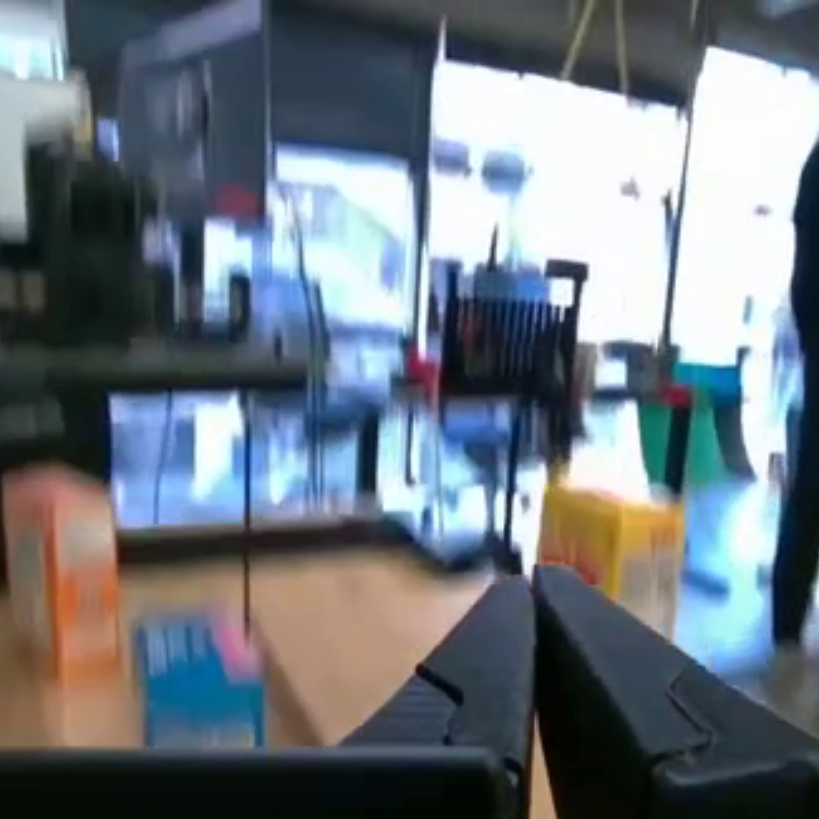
Q1. With the camera turning leftward, would whatever is at the centre of the current view leave the shot earlier or later than the yellow box @ (608, 530)?
A1. later

Q2. A hand reaching in from which edge of the photo is more likely to knock the yellow box @ (608, 530), left or right?
A2. right

